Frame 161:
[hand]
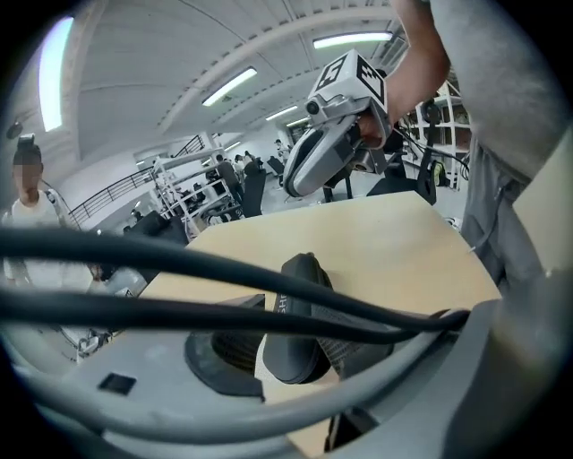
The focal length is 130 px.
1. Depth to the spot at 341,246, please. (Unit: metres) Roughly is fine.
0.30
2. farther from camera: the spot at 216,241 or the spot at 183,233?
spot at 183,233
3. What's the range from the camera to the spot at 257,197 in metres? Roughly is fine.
1.45
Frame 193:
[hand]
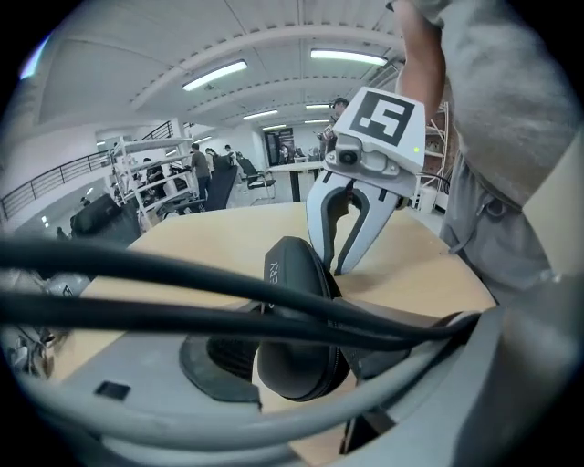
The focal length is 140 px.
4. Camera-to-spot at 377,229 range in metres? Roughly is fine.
0.12
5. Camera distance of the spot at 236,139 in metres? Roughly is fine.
4.92
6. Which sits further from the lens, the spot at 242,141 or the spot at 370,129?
spot at 242,141
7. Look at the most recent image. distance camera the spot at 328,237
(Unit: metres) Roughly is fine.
0.14
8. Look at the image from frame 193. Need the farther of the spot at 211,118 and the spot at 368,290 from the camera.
spot at 211,118
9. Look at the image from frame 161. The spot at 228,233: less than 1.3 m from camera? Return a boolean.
True
